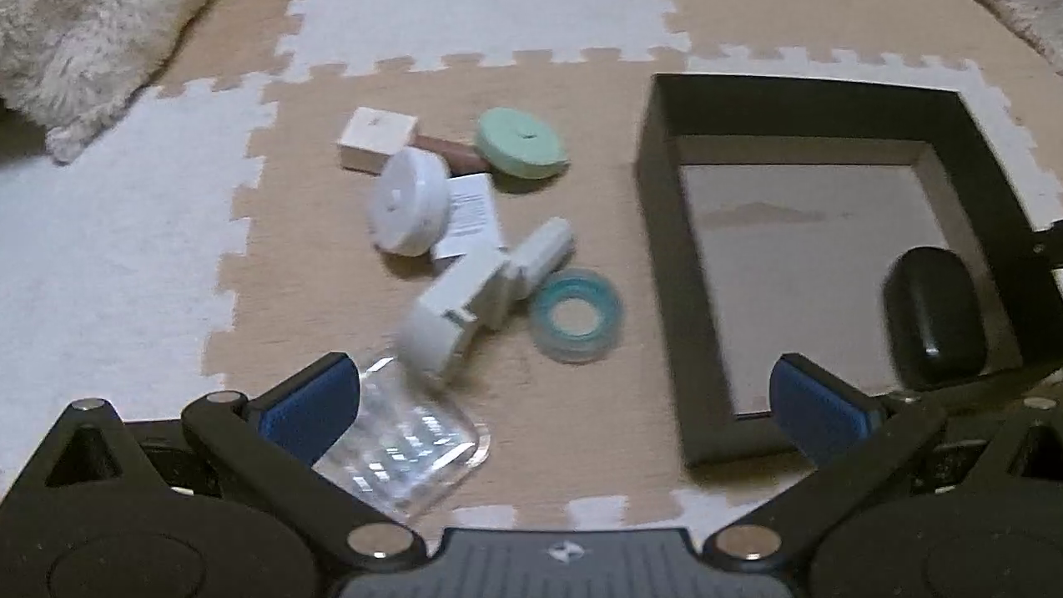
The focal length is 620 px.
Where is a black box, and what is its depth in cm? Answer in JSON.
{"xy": [781, 194], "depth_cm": 34.8}
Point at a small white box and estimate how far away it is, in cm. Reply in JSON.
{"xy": [373, 134], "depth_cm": 33.6}
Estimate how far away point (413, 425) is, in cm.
26.0
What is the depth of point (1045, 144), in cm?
40.7
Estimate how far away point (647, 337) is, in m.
0.295
